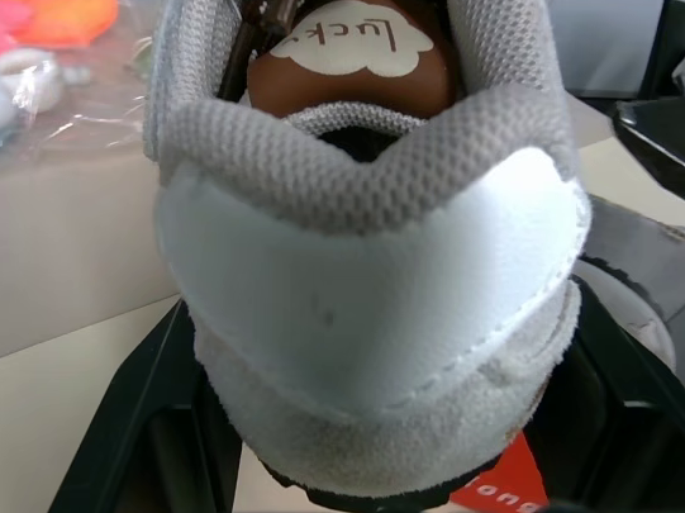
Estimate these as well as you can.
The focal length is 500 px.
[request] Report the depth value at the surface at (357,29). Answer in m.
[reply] 0.068 metres
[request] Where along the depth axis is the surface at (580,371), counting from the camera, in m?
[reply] 0.067 metres
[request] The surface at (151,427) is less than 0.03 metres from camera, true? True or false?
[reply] false
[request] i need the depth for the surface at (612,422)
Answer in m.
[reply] 0.063 metres
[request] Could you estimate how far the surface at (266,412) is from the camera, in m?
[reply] 0.059 metres
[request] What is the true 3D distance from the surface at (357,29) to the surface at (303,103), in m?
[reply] 0.013 metres
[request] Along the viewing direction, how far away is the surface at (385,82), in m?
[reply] 0.065 metres
